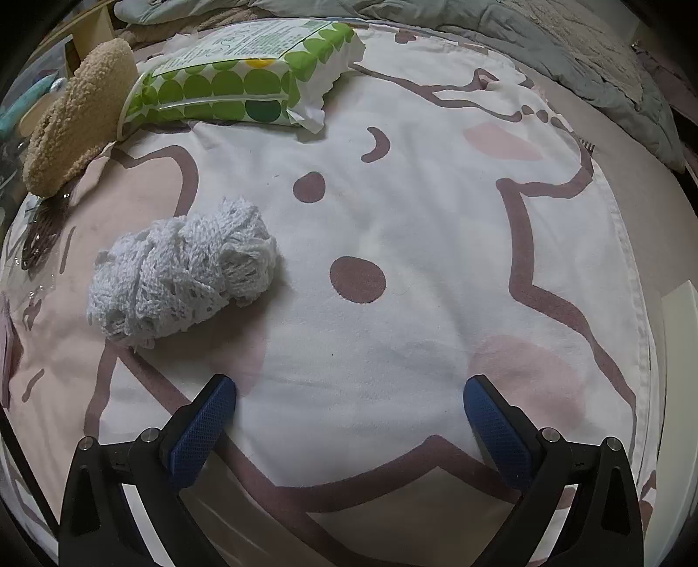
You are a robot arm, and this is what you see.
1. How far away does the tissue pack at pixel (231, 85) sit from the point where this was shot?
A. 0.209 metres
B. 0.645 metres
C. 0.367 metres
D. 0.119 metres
D
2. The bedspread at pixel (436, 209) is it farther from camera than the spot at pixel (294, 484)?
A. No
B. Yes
B
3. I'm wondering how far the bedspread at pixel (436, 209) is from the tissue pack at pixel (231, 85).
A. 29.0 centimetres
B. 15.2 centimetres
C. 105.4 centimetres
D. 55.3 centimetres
B
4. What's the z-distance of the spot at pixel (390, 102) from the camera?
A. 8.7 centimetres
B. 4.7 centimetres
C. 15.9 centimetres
C
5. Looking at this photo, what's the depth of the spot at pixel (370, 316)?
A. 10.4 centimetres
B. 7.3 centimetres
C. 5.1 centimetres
A
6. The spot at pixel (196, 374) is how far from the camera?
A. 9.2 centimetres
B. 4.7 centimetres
A
